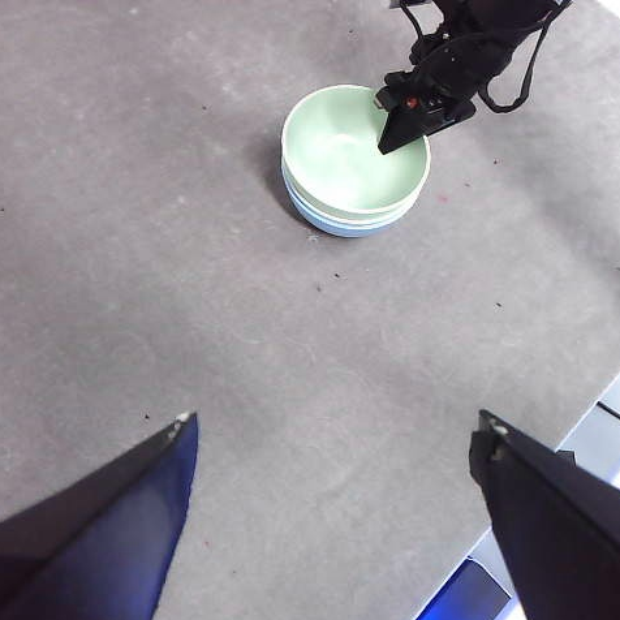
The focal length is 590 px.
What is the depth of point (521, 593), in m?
0.107
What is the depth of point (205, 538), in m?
0.451
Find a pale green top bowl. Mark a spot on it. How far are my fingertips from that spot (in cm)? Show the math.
Where the fingertips would meet: at (336, 432), depth ~ 13.3 cm
Pale green top bowl: at (334, 159), depth ~ 59.6 cm
Ahead = object depth - fingertip depth = 59.6 - 13.3 = 46.3 cm
Right of the fingertips ~ -0.2 cm
Down from the fingertips ~ -18.2 cm
Total distance = sqrt(ahead**2 + right**2 + down**2) = sqrt(46.3**2 + (-0.2)**2 + (-18.2)**2) = 49.7 cm
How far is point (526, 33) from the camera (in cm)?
43.3
